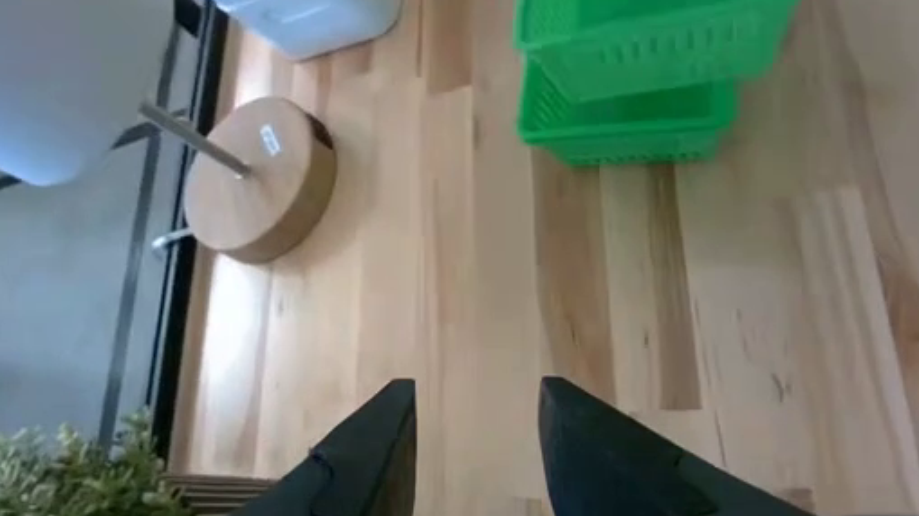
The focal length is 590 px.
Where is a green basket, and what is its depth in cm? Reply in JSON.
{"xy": [656, 127], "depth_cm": 30.9}
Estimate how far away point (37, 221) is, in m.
2.543
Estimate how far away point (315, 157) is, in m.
0.463
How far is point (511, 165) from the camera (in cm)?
41.1
